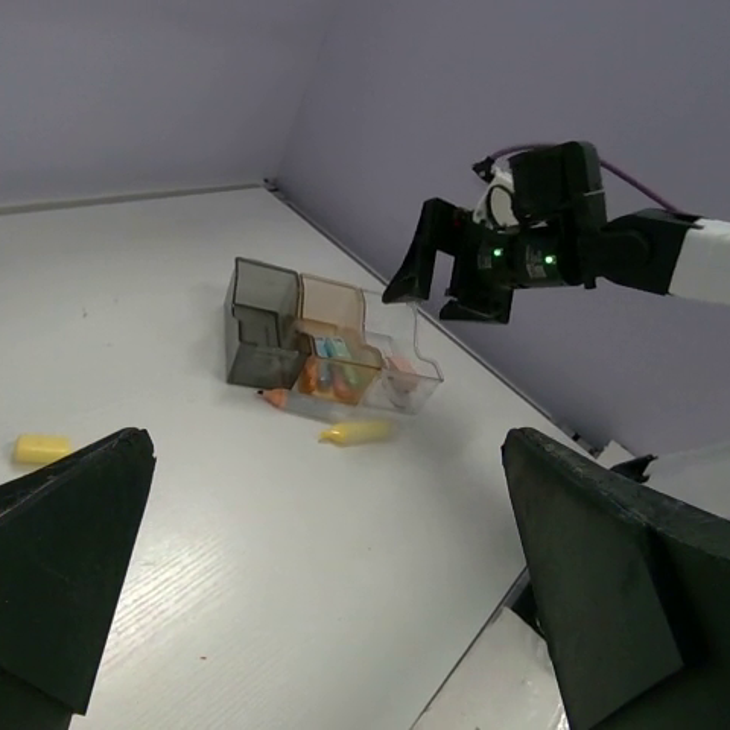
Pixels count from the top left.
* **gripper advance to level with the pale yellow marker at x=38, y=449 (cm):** 17.2
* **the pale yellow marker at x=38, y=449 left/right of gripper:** left
